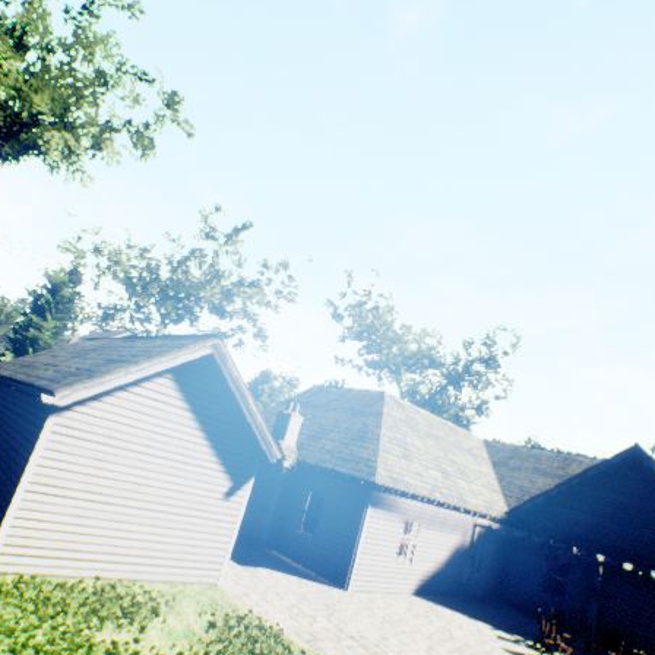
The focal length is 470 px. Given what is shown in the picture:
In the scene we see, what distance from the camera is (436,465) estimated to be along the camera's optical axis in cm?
2025

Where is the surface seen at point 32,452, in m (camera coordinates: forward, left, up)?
(9.21, 5.78, -2.49)

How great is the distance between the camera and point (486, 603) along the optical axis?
18945 millimetres

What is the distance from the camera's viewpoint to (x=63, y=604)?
8.05m

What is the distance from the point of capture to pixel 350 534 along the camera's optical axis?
50.4 ft

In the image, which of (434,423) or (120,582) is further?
(434,423)

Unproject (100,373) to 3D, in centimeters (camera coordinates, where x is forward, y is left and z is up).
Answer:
(972, 468, -99)

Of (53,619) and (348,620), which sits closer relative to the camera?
(53,619)

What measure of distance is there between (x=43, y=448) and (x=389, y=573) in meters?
12.0

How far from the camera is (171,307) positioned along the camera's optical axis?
87.0ft

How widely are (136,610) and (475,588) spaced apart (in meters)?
16.0

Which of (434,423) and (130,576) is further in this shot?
(434,423)

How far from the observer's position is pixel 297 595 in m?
12.6

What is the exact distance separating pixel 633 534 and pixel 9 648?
20579mm

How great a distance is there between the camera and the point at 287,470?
717 inches

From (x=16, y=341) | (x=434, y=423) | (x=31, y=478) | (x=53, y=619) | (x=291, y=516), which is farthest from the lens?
(x=16, y=341)

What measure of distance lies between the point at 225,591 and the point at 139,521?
9.43 ft

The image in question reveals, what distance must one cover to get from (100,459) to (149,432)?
1148 mm

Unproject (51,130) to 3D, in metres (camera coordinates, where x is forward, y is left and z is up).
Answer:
(19.63, 11.21, 7.93)

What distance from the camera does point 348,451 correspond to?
58.9 ft

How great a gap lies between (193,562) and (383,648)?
489 centimetres

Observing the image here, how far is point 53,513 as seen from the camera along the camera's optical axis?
30.6ft

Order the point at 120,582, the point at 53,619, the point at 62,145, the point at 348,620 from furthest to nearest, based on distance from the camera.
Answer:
1. the point at 62,145
2. the point at 348,620
3. the point at 120,582
4. the point at 53,619
